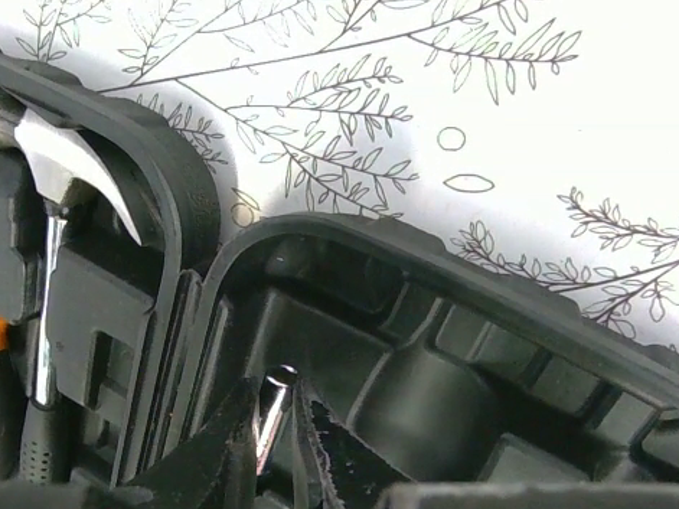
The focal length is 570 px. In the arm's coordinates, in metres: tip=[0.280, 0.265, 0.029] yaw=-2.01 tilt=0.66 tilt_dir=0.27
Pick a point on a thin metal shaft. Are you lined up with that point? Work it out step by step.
Thin metal shaft: pixel (45, 382)
Spot straight below the gripper: (276, 391)
Gap right in the image: about -0.089 m
Gap up in the image: about -0.019 m
Image right, in the arm's axes = (cos(yaw), sin(yaw)) = (cos(-2.01), sin(-2.01)) = (-0.425, -0.905)
Image up, in the arm's axes = (-sin(yaw), cos(yaw)) = (0.905, -0.425)
Move = gap right * image right + gap up * image up = -0.089 * (-0.425, -0.905) + (-0.019) * (0.905, -0.425) = (0.021, 0.089) m
Target = tip + move = (0.280, 0.265) + (0.021, 0.089) = (0.301, 0.354) m
Length of the move = sqrt(0.021^2 + 0.089^2) = 0.091 m
Lined up (within 0.02 m)? 0.091 >= 0.02, so no
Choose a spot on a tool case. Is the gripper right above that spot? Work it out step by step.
Tool case: pixel (464, 371)
Spot straight below the gripper: (276, 391)
Gap right in the image: about 0.046 m
Gap up in the image: about 0.015 m
Image right, in the arm's axes = (cos(yaw), sin(yaw)) = (cos(-2.01), sin(-2.01)) = (-0.425, -0.905)
Image up, in the arm's axes = (-sin(yaw), cos(yaw)) = (0.905, -0.425)
Move = gap right * image right + gap up * image up = 0.046 * (-0.425, -0.905) + 0.015 * (0.905, -0.425) = (-0.006, -0.048) m
Target = tip + move = (0.280, 0.265) + (-0.006, -0.048) = (0.274, 0.217) m
Length of the move = sqrt((-0.006)^2 + (-0.048)^2) = 0.048 m
Lined up (within 0.02 m)? 0.048 >= 0.02, so no
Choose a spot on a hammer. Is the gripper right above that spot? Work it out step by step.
Hammer: pixel (67, 166)
Spot straight below the gripper: (276, 391)
Gap right in the image: about -0.059 m
Gap up in the image: about 0.055 m
Image right, in the arm's axes = (cos(yaw), sin(yaw)) = (cos(-2.01), sin(-2.01)) = (-0.425, -0.905)
Image up, in the arm's axes = (-sin(yaw), cos(yaw)) = (0.905, -0.425)
Move = gap right * image right + gap up * image up = -0.059 * (-0.425, -0.905) + 0.055 * (0.905, -0.425) = (0.075, 0.030) m
Target = tip + move = (0.280, 0.265) + (0.075, 0.030) = (0.355, 0.295) m
Length of the move = sqrt(0.075^2 + 0.030^2) = 0.081 m
Lined up (within 0.02 m)? 0.081 >= 0.02, so no
